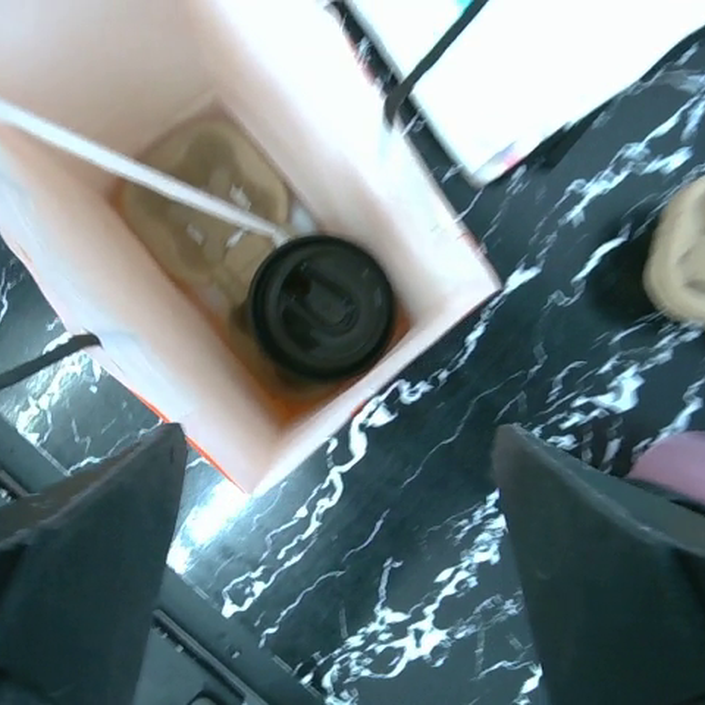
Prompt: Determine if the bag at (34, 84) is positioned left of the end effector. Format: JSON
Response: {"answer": true}

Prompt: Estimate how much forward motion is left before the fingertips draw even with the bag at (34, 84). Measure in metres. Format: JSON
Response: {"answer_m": 0.199}

